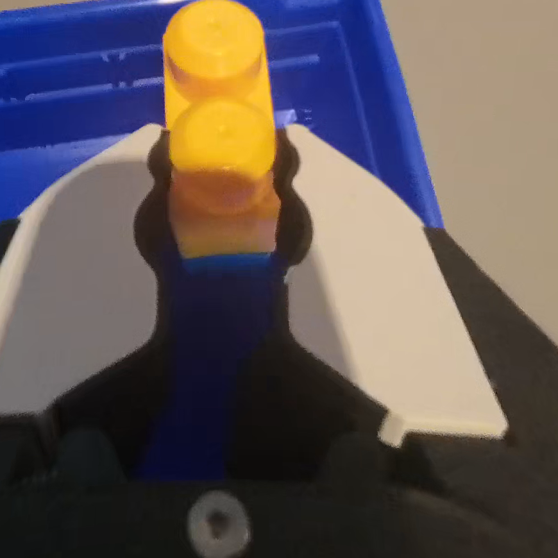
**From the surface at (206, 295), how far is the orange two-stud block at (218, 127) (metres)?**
Roughly 0.150 m

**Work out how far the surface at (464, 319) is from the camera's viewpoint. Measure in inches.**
Roughly 3.2 in

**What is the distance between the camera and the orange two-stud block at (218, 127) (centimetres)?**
Roughly 11.8 cm

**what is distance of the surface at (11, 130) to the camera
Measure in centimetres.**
Roughly 22.4 cm

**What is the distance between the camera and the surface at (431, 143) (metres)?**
Roughly 0.281 m

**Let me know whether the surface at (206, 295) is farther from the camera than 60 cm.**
No

